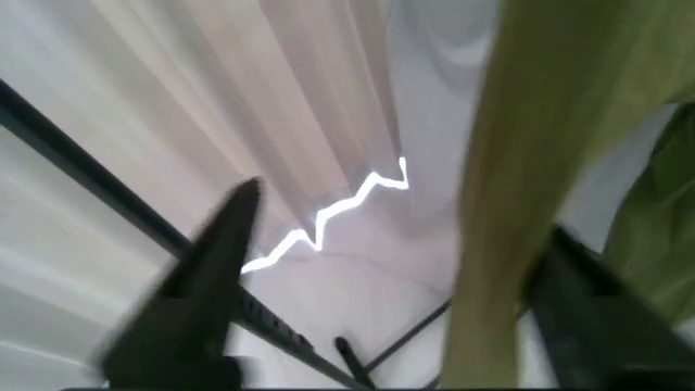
Question: please estimate depth for the surface at (23, 238)
(Unit: cm) Just the number.
Answer: 86.1

Question: Find the distance between the surface at (430, 275) and the camera. (Unit: cm) Just the number.
Answer: 115.1

Question: I want to know how far the surface at (134, 243) is from the camera. (Unit: cm) Just the number.
Answer: 97.0

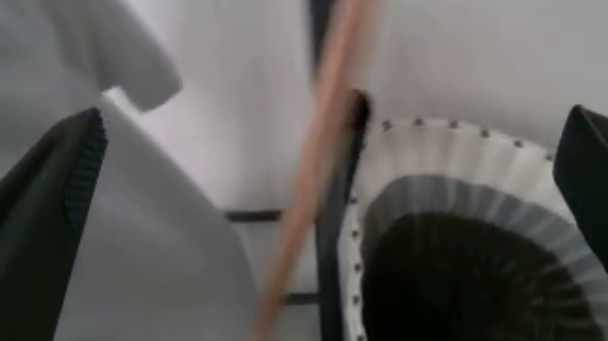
Question: please estimate depth for the surface at (429, 231)
(Unit: cm) Just the number.
Answer: 93.2

Question: Find the distance between the surface at (463, 151) and the camera. (Unit: cm) Just the number.
Answer: 72.3

Question: I want to know how far the surface at (306, 282) is from the camera. (Unit: cm) Just the number.
Answer: 103.5

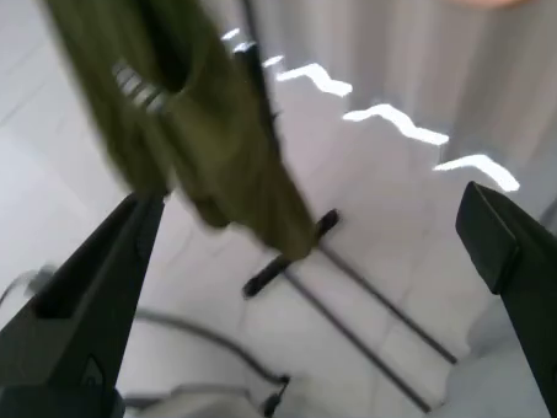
Question: please estimate depth for the surface at (247, 258)
(Unit: cm) Just the number.
Answer: 130.3

Question: Find the distance between the surface at (331, 30) and the camera. (Unit: cm) Just the number.
Answer: 148.1

Question: I want to know how far the surface at (432, 183) is from the camera. (Unit: cm) Just the number.
Answer: 135.1

